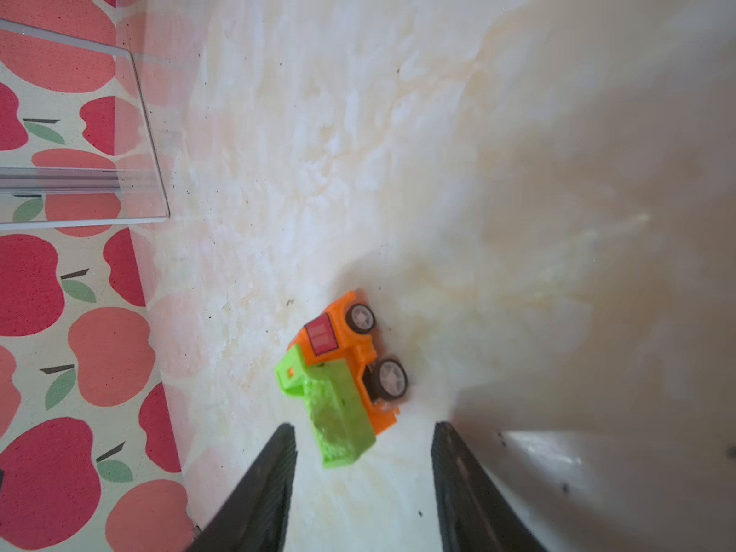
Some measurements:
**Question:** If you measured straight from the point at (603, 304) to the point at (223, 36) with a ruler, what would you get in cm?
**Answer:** 21.8 cm

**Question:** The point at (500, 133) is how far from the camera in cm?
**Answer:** 7.4 cm

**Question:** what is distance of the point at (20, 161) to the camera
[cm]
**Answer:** 57.9 cm

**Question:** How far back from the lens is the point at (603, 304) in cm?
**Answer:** 6.6 cm

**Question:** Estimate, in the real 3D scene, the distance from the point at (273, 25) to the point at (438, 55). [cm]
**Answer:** 9.6 cm

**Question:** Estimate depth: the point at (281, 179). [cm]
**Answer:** 15.2 cm

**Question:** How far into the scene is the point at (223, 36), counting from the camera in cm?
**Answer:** 17.2 cm

